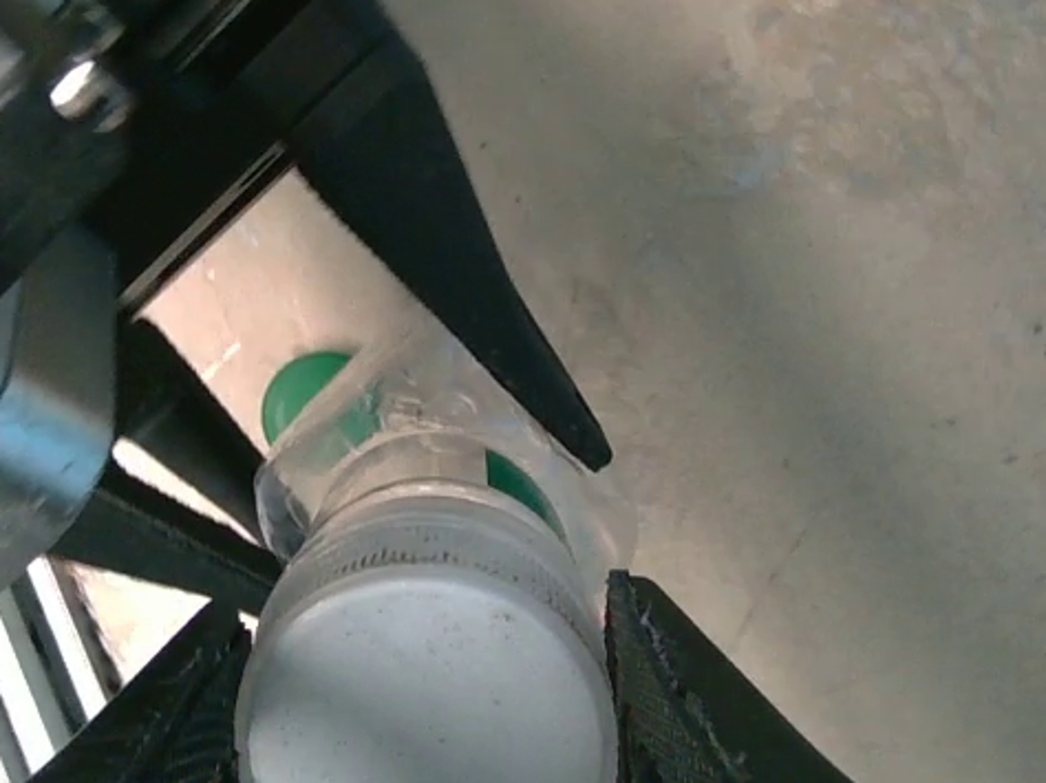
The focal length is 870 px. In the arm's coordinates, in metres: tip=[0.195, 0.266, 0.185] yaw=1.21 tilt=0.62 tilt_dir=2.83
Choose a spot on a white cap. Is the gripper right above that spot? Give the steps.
White cap: at (424, 717)
Where the gripper would land: (430, 633)
Error right in the image ≈ 0.000 m
Error up in the image ≈ -0.004 m
Image right, in the arm's axes = (cos(yaw), sin(yaw)) = (cos(1.21), sin(1.21)) = (0.353, 0.936)
Image up, in the arm's axes = (-sin(yaw), cos(yaw)) = (-0.936, 0.353)
Move = error right * image right + error up * image up = 0.000 * (0.353, 0.936) + (-0.004) * (-0.936, 0.353) = (0.004, -0.001) m
Goal = tip + move = (0.195, 0.266) + (0.004, -0.001) = (0.199, 0.265) m
Length of the move = sqrt(0.004^2 + (-0.001)^2) = 0.004 m
Lined up (within 0.02 m)? 0.004 < 0.02, so yes
